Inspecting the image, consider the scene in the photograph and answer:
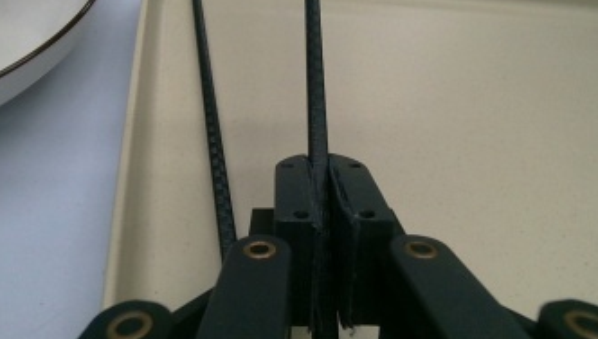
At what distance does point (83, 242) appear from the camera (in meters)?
0.110

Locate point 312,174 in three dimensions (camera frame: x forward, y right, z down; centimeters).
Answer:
(9.5, 0.3, 0.1)

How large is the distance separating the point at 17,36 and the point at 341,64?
135 mm

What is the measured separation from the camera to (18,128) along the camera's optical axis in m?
0.127

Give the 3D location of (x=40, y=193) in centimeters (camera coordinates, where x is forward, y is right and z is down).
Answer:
(11.6, -8.0, 0.7)

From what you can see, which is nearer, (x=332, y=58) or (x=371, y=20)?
(x=332, y=58)

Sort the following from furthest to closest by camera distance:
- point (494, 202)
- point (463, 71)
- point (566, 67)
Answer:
point (566, 67)
point (463, 71)
point (494, 202)

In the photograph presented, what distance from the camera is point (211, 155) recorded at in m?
0.133

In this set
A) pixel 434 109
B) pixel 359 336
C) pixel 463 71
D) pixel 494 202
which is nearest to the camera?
pixel 359 336

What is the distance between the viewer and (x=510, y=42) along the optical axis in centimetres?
22.5

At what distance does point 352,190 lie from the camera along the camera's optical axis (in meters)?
0.084

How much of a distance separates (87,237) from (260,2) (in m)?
0.146

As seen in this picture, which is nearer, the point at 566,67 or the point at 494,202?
the point at 494,202

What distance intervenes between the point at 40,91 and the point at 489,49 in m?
0.215

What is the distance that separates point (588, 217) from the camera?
0.154 meters

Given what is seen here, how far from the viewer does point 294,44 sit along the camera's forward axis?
7.31 inches

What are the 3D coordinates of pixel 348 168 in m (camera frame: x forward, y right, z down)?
(0.093, 0.012, 0.000)

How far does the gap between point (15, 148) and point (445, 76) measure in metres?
0.182

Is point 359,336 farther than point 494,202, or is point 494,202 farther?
point 494,202

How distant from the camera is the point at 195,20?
179 millimetres

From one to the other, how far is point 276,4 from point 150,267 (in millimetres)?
152

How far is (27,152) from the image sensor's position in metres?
0.123

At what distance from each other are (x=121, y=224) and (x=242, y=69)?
9.0cm
